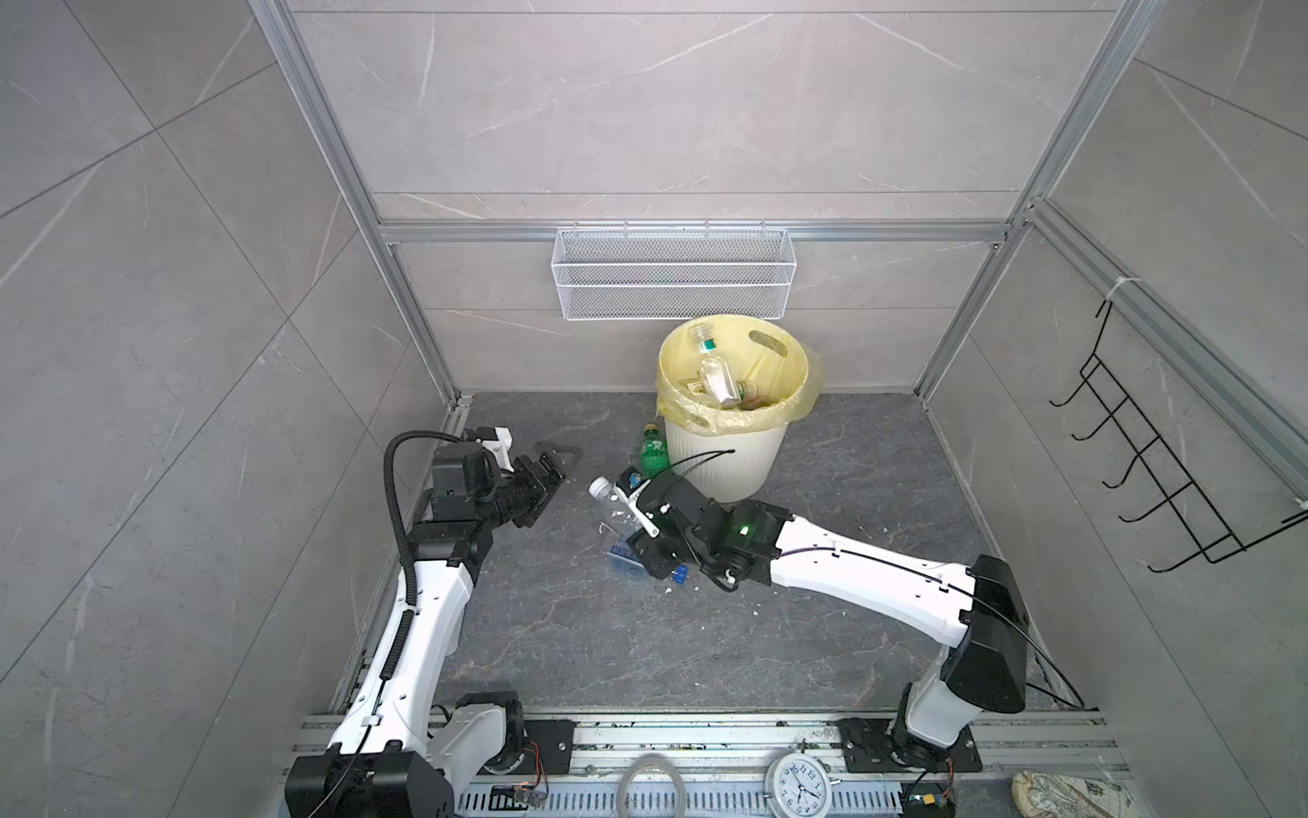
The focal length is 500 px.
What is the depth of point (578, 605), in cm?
89.5
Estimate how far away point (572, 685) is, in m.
0.808
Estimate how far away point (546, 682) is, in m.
0.815
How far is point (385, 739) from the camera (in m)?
0.395
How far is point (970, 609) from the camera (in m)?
0.432
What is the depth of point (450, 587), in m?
0.503
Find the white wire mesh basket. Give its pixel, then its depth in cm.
(584, 276), 90.8 cm
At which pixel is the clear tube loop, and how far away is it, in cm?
(653, 759), 77.0 cm
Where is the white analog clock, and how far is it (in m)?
(799, 784), 0.688 m
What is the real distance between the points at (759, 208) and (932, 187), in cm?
31.2
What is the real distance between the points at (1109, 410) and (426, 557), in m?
0.970
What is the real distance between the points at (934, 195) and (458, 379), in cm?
110.3
